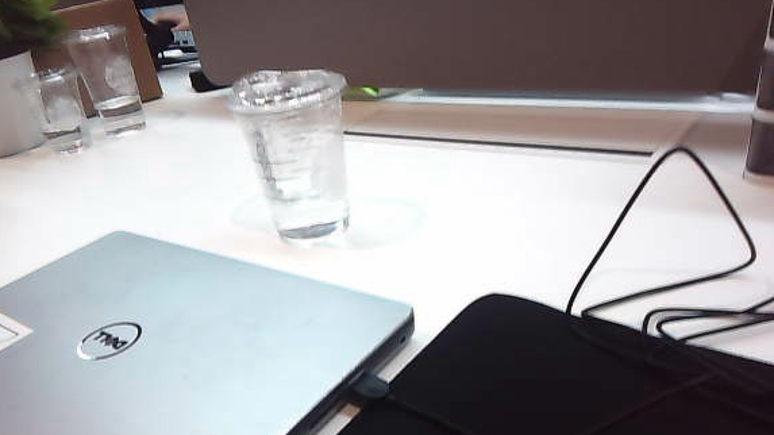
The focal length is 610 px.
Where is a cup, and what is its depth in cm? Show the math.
Position in the image: (289, 111)
Opposite edges: (286, 71), (290, 240)
Size in pixels = sqrt((290 - 286)^2 + (240 - 71)^2) = 169 px
Physical size ≈ 13.5 cm
Distance = focal length * physical size / size in pixels = 610 * 13.5 / 169 = 48.7 cm
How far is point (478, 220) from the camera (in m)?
0.502
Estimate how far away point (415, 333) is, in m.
0.382
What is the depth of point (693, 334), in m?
0.337
